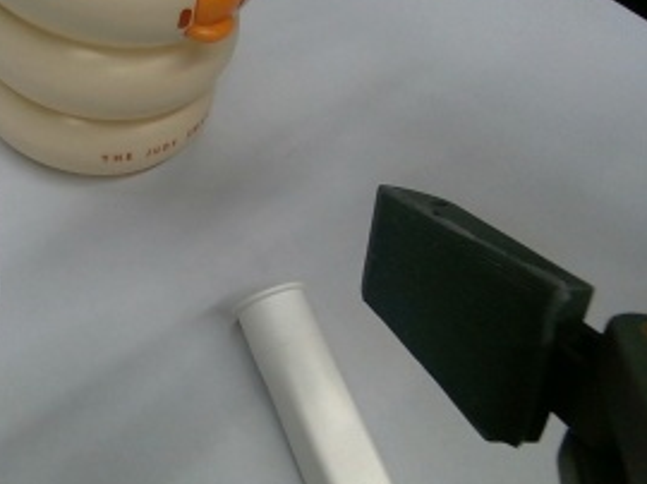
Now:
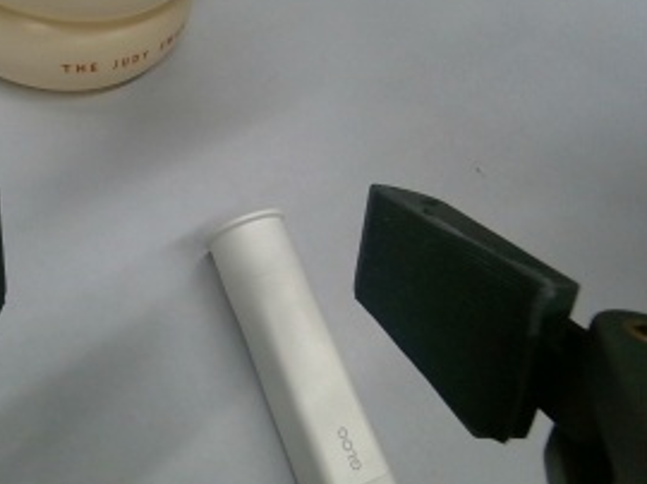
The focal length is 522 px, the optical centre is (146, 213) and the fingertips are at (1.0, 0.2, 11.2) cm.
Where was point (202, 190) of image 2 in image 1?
[228, 263]
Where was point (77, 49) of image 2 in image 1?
[113, 140]
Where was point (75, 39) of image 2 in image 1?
[111, 132]
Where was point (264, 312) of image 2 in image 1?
[289, 375]
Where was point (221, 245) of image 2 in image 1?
[248, 315]
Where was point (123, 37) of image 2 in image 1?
[153, 129]
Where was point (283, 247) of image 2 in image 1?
[306, 317]
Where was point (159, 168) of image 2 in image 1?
[187, 244]
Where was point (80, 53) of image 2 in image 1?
[116, 145]
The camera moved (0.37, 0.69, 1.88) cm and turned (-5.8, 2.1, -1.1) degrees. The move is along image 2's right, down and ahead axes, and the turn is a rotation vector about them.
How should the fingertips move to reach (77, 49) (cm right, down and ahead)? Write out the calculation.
Match in image 1: (113, 140)
Lens distortion: small
Corrected for the turn = (113, 140) rotated by (5.8, -2.1, 1.1) degrees = (95, 84)
Shift in y = 84 - 49 = 35 px
Pixels from centre = 84 - 213 = -129 px
Depth = (focal length × move down - pixels from centre × move ahead) / shift = (522 × 0.69 - (-129) × 1.88) / 35 = (360.18 - (-242.52)) / 35 = 602.7 / 35 = 17.2 cm
Right of the camera = (x - centre x) × depth / focal length = (77 - 146) × 17.2 / 522 = -2.3 cm
Down from the camera = (y - centre y) × depth / focal length = (49 - 213) × 17.2 / 522 = -5.4 cm
From the fingertips = (right, down, depth) - fingertips = (-2.3, -5.4, 17.2) - (1.0, 0.2, 11.2) = (-3.3, -5.6, 6.0) cm
Between the fingers? no
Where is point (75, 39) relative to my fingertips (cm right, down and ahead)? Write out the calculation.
Match in image 1: (111, 132)
Lens distortion: small
Corrected for the turn = (111, 132) rotated by (5.8, -2.1, 1.1) degrees = (93, 76)
Shift in y = 76 - 39 = 37 px
Pixels from centre = 76 - 213 = -137 px
Depth = (focal length × move down - pixels from centre × move ahead) / shift = (522 × 0.69 - (-137) × 1.88) / 37 = (360.18 - (-257.56)) / 37 = 617.74 / 37 = 16.7 cm
Right of the camera = (x - centre x) × depth / focal length = (75 - 146) × 16.7 / 522 = -2.3 cm
Down from the camera = (y - centre y) × depth / focal length = (39 - 213) × 16.7 / 522 = -5.6 cm
From the fingertips = (right, down, depth) - fingertips = (-2.3, -5.6, 16.7) - (1.0, 0.2, 11.2) = (-3.3, -5.8, 5.5) cm
Between the fingers? no
